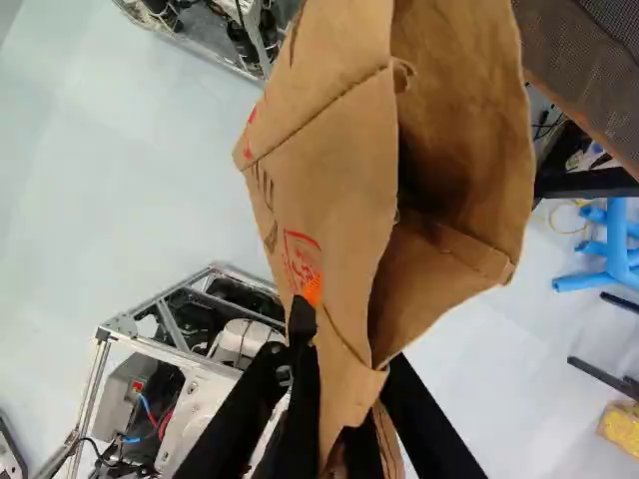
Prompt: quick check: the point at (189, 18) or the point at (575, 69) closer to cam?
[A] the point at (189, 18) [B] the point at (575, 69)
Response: B

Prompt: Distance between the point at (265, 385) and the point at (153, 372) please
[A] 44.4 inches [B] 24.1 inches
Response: B

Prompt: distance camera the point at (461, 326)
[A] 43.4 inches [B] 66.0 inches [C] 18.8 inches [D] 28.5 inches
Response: A

